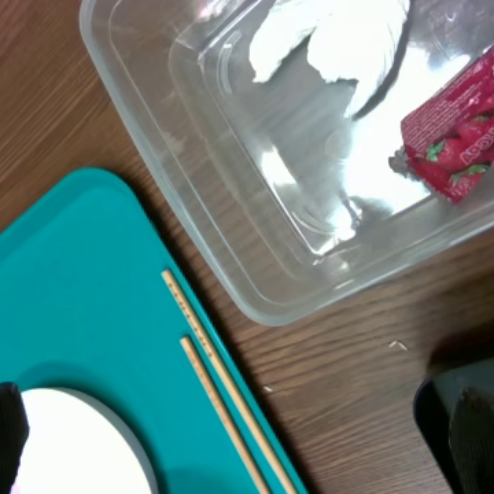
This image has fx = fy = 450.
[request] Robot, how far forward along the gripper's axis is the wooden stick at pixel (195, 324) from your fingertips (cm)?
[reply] 20.4 cm
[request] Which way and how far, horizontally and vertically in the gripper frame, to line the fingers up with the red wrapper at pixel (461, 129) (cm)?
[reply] Right: 10.9 cm, then up: 3.3 cm
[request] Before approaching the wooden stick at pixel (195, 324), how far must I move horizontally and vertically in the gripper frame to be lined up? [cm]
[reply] Left: 3.1 cm, then down: 12.0 cm
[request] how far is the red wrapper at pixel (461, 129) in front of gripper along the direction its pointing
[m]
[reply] 0.149 m
